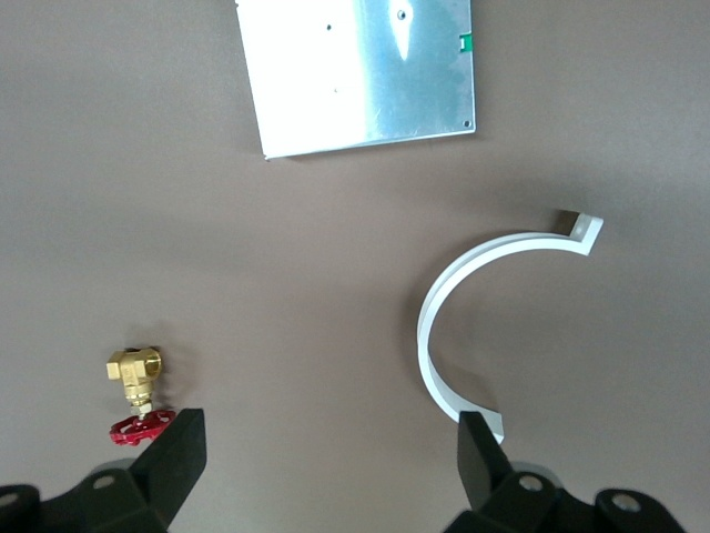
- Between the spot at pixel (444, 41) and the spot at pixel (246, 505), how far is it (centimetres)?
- 42.6 cm.
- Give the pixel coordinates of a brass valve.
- (134, 388)
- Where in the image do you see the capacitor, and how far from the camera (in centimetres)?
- I can't answer that: there isn't a capacitor in the photo.
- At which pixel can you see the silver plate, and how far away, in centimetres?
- (362, 72), 24.9 cm
